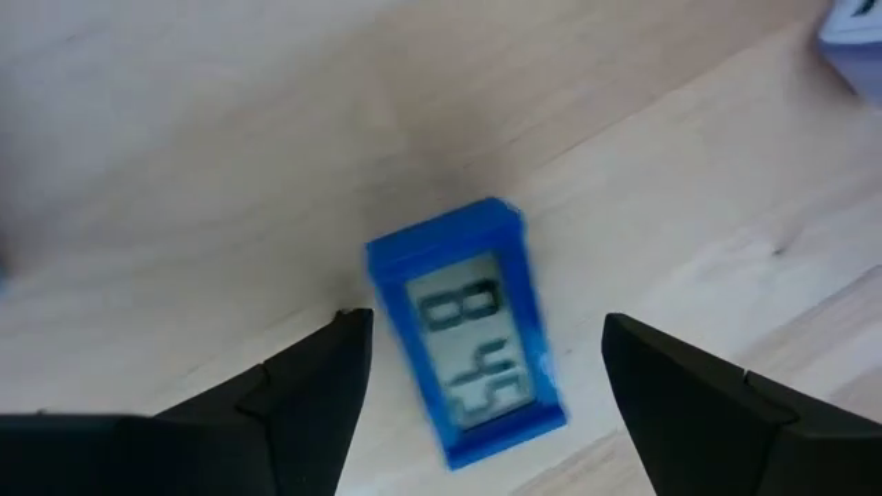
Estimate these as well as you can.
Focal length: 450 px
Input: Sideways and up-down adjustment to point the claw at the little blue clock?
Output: 0.4 centimeters to the left, 0.1 centimeters up.
